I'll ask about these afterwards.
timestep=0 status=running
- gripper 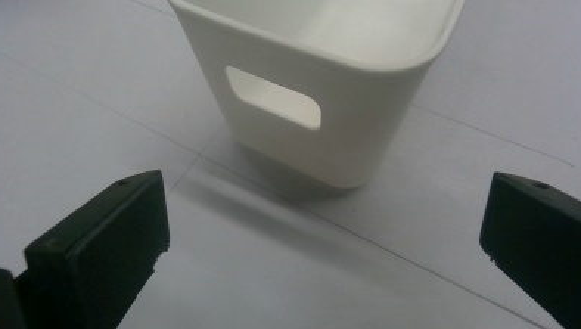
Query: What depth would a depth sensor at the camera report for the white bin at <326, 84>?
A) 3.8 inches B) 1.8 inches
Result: A
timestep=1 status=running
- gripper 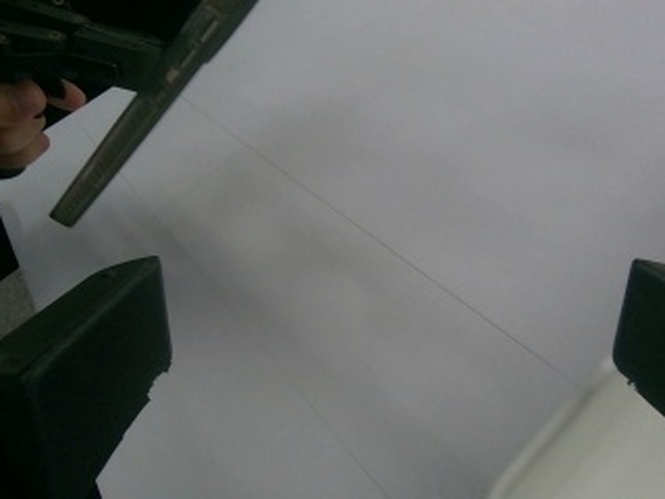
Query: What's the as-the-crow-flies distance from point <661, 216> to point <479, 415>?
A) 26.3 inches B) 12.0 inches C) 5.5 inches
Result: C
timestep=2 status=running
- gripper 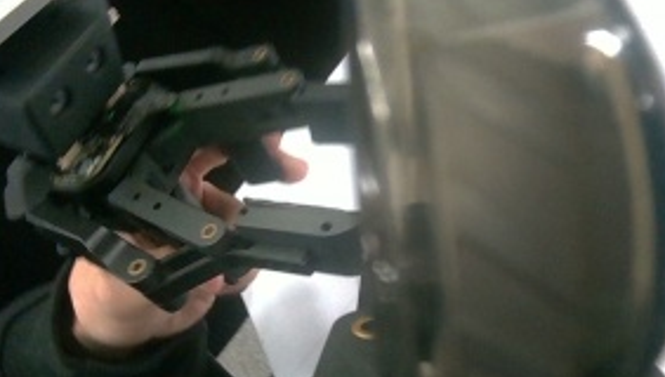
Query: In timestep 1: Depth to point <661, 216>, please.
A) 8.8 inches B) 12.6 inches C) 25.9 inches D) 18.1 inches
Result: A
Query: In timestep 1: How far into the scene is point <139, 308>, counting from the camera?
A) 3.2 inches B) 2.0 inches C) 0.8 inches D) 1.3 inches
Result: A
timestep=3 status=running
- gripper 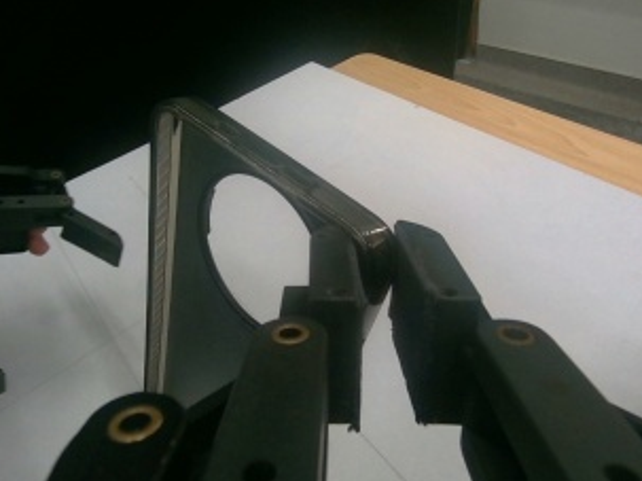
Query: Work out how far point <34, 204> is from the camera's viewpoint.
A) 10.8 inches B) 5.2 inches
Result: A
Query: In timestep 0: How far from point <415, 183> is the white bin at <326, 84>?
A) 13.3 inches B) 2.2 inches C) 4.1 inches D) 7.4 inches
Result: C
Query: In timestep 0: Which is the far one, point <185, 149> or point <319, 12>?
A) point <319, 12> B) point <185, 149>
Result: A
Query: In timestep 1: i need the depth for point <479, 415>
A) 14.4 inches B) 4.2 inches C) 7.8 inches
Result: C
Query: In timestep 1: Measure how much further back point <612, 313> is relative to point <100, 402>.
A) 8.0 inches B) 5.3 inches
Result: B
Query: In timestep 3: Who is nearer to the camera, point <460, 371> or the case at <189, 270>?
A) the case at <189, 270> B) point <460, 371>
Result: B
